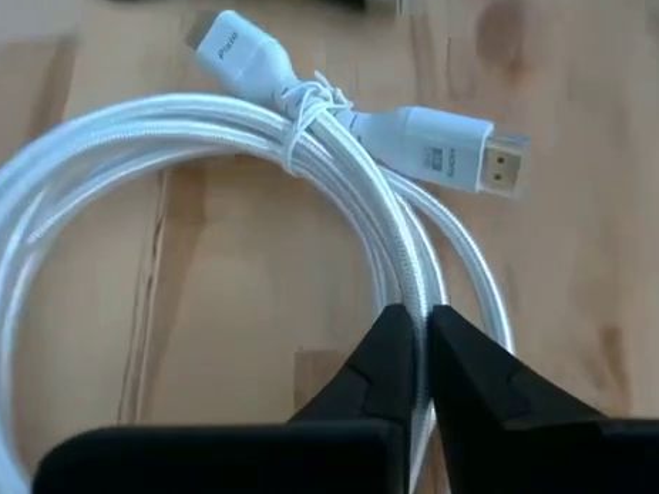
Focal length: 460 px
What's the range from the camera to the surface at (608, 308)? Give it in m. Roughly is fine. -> 0.12 metres
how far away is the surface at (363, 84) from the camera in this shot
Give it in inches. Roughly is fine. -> 6 inches
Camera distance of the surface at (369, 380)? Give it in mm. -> 69 millimetres
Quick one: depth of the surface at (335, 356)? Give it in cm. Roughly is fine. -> 13 centimetres
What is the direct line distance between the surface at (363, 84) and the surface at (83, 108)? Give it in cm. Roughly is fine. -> 11 centimetres
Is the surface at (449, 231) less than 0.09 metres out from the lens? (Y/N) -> N
